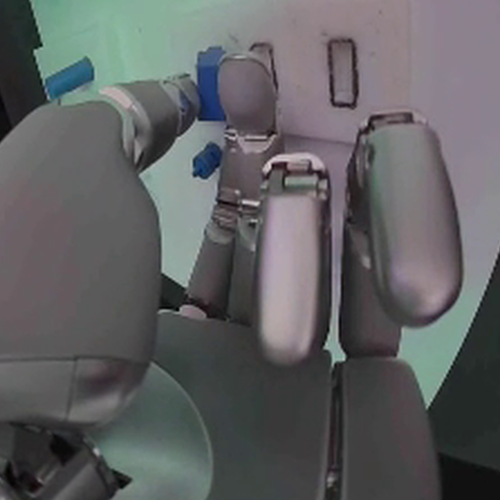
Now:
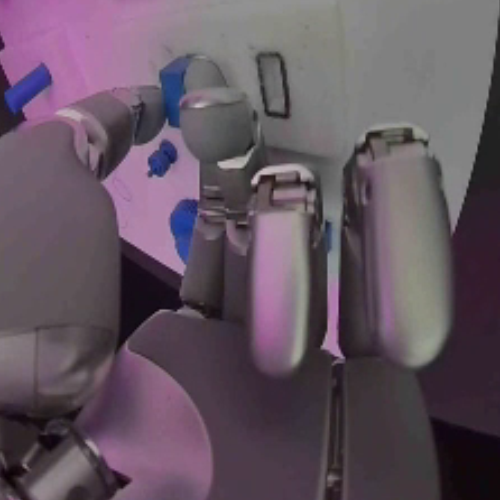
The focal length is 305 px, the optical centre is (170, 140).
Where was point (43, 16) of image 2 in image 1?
[93, 11]
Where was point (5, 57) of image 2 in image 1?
[42, 54]
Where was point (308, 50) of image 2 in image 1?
[379, 37]
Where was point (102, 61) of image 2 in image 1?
[153, 56]
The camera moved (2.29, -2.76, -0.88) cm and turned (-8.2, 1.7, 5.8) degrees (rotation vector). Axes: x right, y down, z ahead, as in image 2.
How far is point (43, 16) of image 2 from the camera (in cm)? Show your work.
Match in image 1: (93, 11)
Lens distortion: too large to triangulate
Estimated depth ≈ 21.9 cm
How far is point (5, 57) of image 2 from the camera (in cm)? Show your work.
Match in image 1: (42, 54)
Lens distortion: too large to triangulate
Estimated depth ≈ 28.5 cm
